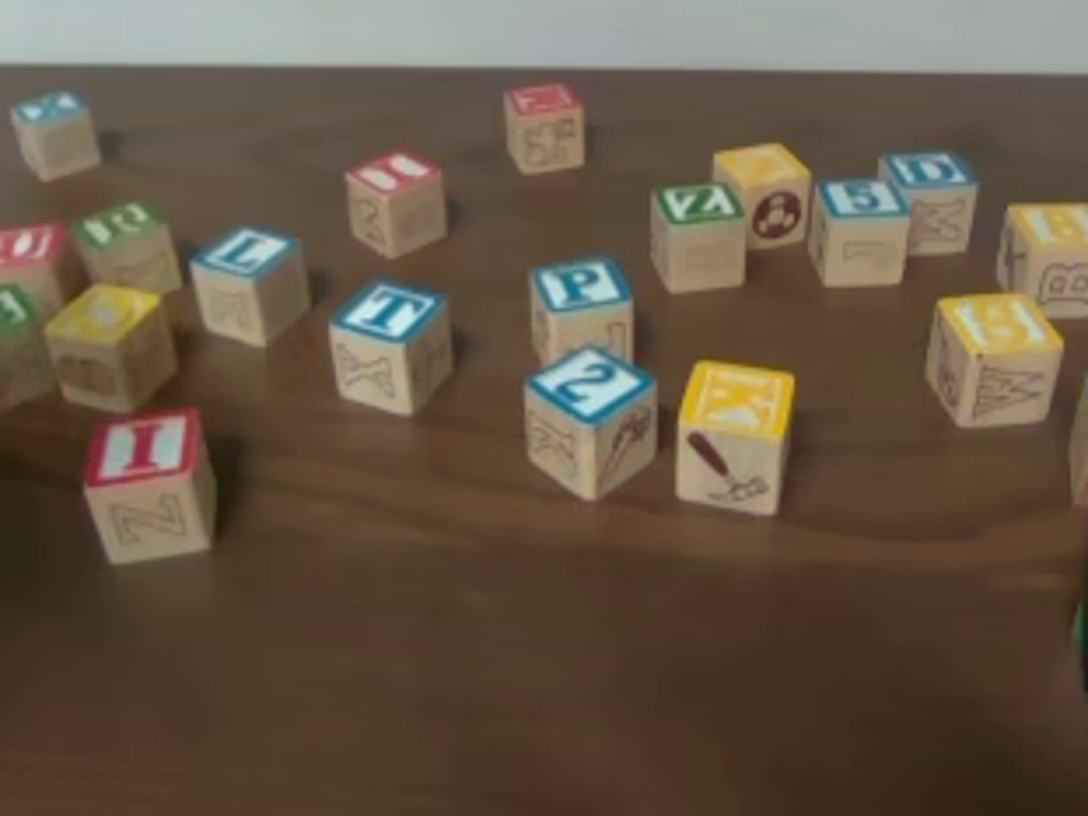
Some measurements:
the cube @ column 148, row 478 grasp width: 3.3 centimetres
camera range to the cube @ column 148, row 478: 31.7 centimetres
